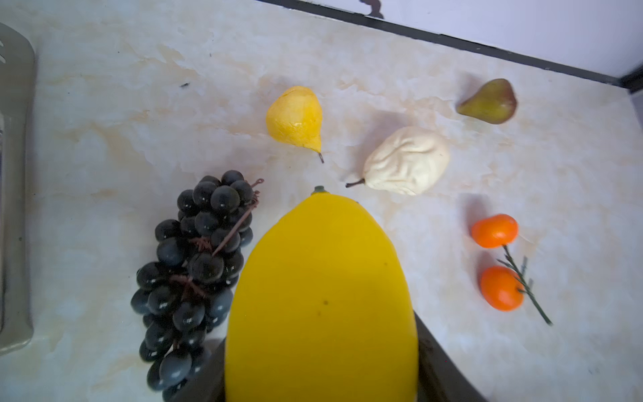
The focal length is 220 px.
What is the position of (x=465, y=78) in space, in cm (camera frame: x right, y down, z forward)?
(20.6, -15.6, 33.1)

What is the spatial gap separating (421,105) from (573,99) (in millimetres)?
309

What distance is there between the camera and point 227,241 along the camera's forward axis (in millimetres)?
149

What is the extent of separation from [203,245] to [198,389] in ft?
0.38

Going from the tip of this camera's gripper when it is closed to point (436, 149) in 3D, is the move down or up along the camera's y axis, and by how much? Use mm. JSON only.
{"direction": "up", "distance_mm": 88}

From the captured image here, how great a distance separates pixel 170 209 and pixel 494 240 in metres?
0.33

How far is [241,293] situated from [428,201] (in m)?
0.25

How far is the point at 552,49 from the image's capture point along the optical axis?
39.9 centimetres

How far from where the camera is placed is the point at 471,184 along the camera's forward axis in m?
0.29

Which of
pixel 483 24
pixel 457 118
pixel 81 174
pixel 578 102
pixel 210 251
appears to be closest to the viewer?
pixel 210 251

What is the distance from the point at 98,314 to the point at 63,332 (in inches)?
0.89

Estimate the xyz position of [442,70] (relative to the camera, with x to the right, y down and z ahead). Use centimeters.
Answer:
(16.8, -16.3, 32.4)

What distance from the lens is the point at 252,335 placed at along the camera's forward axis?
0.06 m

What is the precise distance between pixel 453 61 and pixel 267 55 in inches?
10.65

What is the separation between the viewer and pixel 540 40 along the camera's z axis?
384 millimetres

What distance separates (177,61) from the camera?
236mm

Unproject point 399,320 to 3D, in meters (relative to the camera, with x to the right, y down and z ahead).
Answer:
(0.021, 0.034, 0.064)

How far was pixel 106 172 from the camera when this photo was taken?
19.8cm

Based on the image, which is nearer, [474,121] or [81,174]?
[81,174]

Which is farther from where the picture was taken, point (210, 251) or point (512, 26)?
point (512, 26)

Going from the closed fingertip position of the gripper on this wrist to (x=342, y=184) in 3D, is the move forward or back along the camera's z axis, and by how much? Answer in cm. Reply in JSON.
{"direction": "forward", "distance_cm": 15.3}

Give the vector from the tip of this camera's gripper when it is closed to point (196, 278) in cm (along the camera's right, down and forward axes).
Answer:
(-7.9, -0.1, 4.4)

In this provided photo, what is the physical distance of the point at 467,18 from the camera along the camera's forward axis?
350 millimetres

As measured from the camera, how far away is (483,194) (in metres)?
0.29

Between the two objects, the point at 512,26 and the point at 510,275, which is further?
the point at 512,26

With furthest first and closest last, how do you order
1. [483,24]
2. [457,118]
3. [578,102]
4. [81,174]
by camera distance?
1. [578,102]
2. [483,24]
3. [457,118]
4. [81,174]

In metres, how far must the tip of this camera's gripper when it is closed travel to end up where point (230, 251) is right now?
0.09
